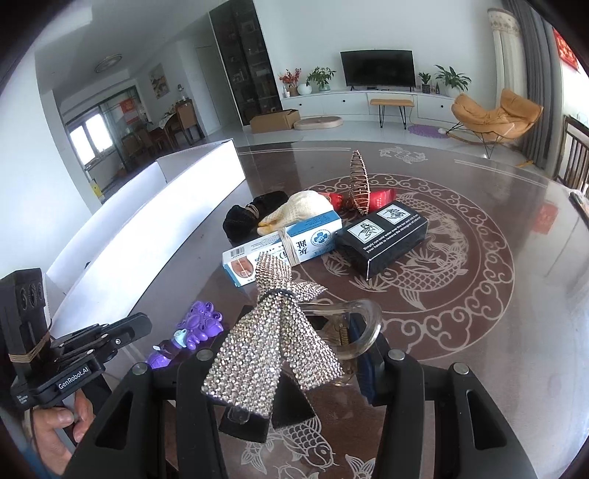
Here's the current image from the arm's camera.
the depth at the rhinestone hair clip seen at (272,346)?

Approximately 8.2 cm.

Point (337,301) vs point (436,349): is the first one nearer the camera? Yes or no?

no

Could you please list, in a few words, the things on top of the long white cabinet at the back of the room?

A television, potted plants and red flowers

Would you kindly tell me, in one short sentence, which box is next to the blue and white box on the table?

A black box with white pictures on it is next to the blue and white box.

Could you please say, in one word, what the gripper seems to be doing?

Grasping

